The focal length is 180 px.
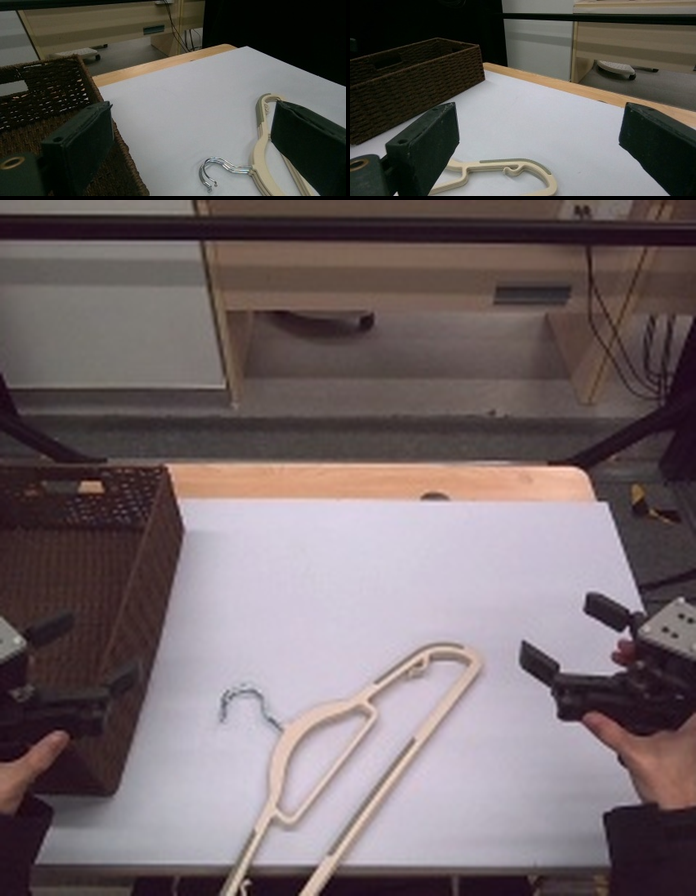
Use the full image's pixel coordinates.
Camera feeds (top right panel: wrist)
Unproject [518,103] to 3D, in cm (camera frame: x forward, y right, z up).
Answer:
(47.3, -1.1, -1.5)

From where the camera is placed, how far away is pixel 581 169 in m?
0.289

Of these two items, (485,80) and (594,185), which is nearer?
(594,185)

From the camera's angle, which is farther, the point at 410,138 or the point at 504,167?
the point at 504,167

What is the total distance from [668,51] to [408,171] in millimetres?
1496

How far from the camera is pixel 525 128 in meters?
0.385

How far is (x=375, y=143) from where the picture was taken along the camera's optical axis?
0.382 m

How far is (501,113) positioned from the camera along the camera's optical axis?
441 mm

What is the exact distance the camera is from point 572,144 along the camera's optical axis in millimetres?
337

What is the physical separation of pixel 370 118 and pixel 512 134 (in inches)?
12.21

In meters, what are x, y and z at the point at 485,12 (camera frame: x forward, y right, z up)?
(1.391, -0.296, 0.670)

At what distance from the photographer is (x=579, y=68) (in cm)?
170.5

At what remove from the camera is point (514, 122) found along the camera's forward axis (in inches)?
16.00

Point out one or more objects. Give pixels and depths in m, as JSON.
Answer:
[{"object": "basket", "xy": [411, 81], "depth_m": 0.422}]

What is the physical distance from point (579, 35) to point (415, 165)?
156.7 cm

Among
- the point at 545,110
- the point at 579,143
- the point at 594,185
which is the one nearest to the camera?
the point at 594,185

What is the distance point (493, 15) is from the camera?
1450 mm

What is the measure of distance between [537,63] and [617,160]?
152.9 centimetres
